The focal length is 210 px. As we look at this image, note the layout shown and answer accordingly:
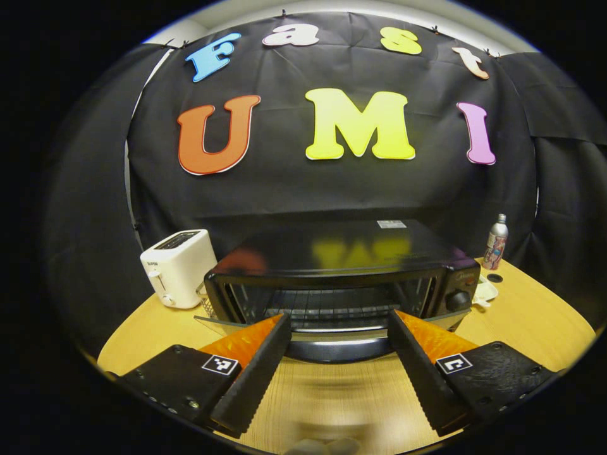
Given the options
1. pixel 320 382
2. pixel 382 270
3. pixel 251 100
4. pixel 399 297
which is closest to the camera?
pixel 382 270

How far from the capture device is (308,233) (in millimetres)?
314

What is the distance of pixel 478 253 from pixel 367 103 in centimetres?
73.7

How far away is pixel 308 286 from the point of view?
188 millimetres

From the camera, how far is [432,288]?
18.1 cm

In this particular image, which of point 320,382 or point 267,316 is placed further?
point 267,316

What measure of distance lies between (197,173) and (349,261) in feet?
1.87

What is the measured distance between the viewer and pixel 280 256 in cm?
23.6

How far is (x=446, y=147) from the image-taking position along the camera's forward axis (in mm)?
483

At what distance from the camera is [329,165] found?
1.756ft

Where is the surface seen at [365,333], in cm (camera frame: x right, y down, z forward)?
(4.6, 9.7, 13.6)

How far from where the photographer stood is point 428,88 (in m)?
0.44

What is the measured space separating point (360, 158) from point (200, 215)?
52.3 cm

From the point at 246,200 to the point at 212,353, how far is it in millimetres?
525

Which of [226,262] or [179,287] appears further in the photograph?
[179,287]

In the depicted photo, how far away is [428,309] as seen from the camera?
0.19 metres

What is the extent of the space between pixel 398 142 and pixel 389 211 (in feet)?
0.80

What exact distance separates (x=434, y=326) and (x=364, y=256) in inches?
4.86

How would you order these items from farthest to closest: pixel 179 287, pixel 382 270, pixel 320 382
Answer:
1. pixel 179 287
2. pixel 320 382
3. pixel 382 270

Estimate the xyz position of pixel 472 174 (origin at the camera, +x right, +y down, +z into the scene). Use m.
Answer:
(0.559, -0.215, 0.487)

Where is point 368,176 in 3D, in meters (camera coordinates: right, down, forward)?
(0.180, -0.166, 0.532)

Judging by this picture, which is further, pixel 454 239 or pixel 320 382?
pixel 454 239

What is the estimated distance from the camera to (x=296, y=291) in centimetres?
36.8
